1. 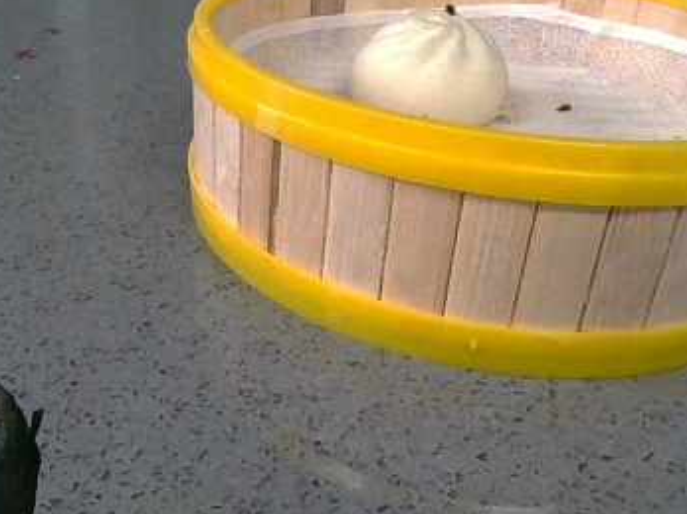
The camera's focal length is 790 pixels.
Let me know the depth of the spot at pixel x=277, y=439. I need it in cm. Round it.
19
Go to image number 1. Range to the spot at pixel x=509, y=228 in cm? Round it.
20
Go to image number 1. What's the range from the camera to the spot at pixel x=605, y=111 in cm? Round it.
33
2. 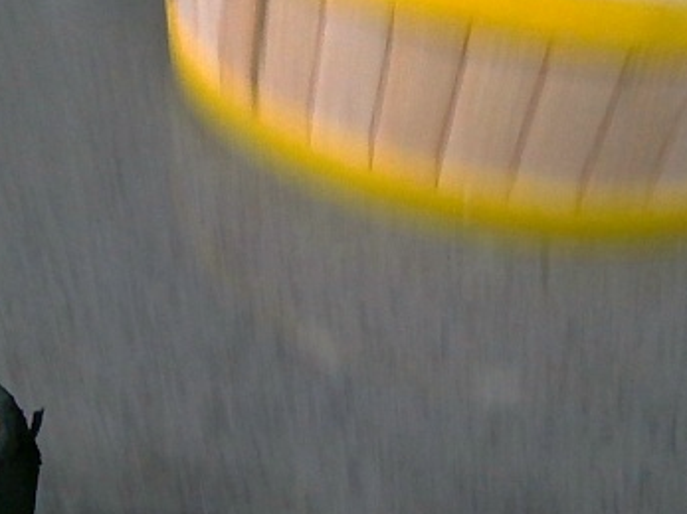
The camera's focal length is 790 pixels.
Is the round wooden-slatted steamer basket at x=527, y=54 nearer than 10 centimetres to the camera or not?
No.
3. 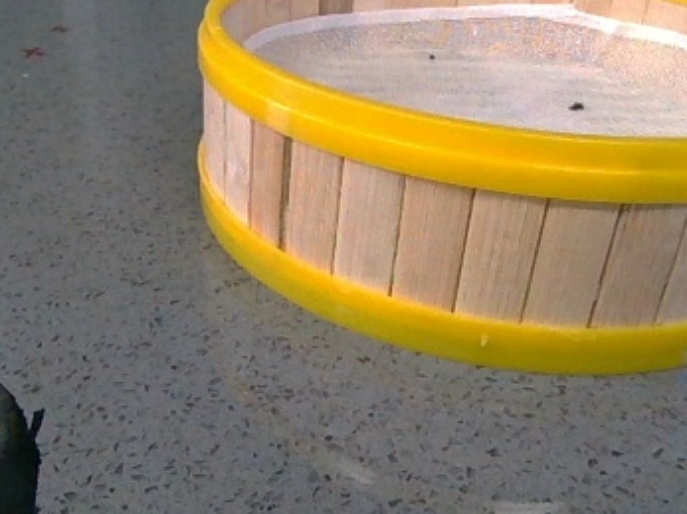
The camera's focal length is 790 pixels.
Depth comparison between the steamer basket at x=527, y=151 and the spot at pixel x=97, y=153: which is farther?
spot at pixel x=97, y=153
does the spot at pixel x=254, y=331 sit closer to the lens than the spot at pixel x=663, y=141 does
No.
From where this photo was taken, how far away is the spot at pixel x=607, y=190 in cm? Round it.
19
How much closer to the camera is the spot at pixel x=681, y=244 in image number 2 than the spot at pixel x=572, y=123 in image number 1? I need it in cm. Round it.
9
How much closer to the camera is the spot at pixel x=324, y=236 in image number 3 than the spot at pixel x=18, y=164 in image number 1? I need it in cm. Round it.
9
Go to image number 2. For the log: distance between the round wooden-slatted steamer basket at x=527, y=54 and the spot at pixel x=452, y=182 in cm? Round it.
4
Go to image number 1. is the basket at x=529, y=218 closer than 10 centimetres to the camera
No.
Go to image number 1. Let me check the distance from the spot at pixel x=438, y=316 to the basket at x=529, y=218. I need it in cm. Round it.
4
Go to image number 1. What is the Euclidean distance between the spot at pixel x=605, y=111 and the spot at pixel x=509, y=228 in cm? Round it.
15
